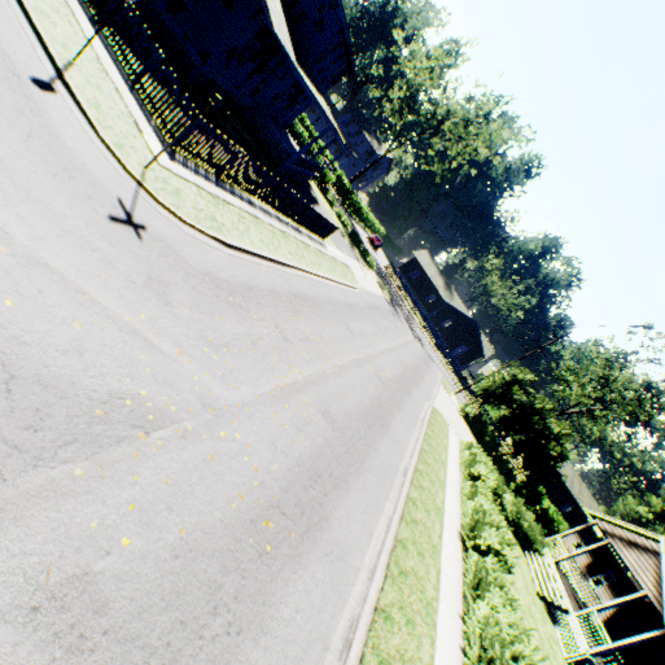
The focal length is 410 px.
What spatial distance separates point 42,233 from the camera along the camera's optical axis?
570 centimetres

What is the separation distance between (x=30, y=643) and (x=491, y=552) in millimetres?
14956

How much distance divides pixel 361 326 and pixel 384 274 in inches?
1305

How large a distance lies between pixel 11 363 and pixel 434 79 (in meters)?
59.5

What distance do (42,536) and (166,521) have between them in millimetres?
1475

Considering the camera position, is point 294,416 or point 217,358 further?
point 294,416

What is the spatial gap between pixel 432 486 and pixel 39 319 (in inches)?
572

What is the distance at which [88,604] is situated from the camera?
360cm

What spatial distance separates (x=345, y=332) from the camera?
18.2m

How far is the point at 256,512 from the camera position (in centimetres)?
636

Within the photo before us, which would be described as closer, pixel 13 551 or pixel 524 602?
pixel 13 551

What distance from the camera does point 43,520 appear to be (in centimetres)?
366

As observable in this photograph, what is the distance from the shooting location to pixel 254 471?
22.7ft

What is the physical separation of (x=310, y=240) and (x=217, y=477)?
18.2 m

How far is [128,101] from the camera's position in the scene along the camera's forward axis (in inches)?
442

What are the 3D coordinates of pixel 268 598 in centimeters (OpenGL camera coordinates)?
(-89, -370, -560)

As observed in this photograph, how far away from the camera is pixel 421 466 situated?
16.2 metres

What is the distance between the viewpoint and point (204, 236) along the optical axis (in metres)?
10.7

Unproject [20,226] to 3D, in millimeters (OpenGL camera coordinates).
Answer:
(-4273, 1449, -5419)

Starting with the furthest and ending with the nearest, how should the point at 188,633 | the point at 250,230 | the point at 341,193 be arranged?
1. the point at 341,193
2. the point at 250,230
3. the point at 188,633

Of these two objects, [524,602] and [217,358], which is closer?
[217,358]

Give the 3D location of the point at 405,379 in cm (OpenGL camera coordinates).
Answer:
(414, -274, -2438)

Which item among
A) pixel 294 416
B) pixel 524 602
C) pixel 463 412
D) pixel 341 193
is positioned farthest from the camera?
pixel 341 193
